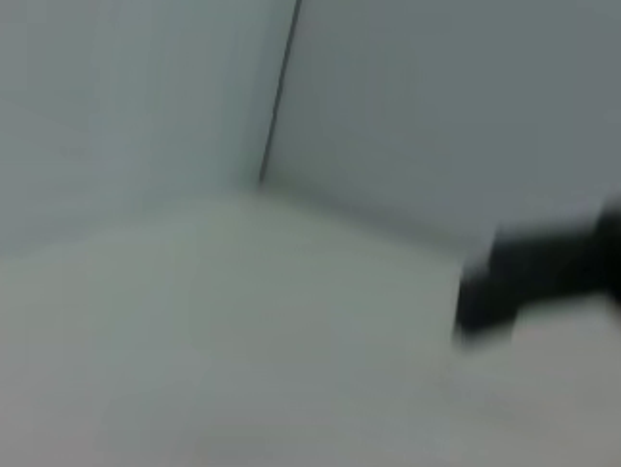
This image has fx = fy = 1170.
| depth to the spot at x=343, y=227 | 84.2 cm |
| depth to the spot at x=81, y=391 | 49.5 cm |
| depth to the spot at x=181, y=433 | 48.0 cm |
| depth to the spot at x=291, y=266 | 73.7 cm |
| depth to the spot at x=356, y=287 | 72.4 cm |
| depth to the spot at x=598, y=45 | 75.2 cm |
